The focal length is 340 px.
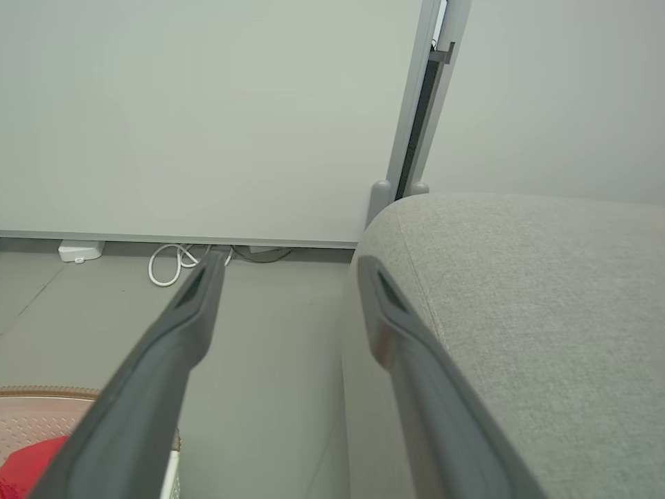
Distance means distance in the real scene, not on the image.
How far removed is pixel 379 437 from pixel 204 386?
1.230ft

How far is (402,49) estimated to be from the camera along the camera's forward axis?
1.883ft

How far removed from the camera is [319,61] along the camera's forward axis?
0.570 metres

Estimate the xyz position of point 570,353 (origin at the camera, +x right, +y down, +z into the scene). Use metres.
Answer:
(0.155, 0.068, 0.235)

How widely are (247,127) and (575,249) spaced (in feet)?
1.748

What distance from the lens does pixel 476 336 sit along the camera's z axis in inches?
10.03

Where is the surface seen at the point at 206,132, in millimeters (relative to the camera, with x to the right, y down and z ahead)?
(-239, -222, 618)

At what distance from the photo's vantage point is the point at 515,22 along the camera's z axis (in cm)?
56.1

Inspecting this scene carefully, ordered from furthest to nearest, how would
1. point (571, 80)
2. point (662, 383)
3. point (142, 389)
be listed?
point (571, 80), point (662, 383), point (142, 389)

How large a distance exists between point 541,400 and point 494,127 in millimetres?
585

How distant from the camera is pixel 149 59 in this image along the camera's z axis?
21.05 inches

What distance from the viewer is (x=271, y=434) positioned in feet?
1.645

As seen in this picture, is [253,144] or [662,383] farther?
[253,144]

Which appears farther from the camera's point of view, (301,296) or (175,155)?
(301,296)

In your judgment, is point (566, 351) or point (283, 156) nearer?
point (566, 351)

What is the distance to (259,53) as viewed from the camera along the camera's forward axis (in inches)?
21.69

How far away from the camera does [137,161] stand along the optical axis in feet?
2.085

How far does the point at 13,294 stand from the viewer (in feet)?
2.102

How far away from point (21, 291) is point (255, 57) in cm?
69.1

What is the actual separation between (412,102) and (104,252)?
2.565 ft

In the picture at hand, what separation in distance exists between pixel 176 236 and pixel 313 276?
333 mm

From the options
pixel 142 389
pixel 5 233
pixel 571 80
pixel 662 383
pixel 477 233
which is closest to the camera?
pixel 142 389

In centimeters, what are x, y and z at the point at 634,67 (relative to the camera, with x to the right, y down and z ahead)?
(52.7, -31.8, 61.4)
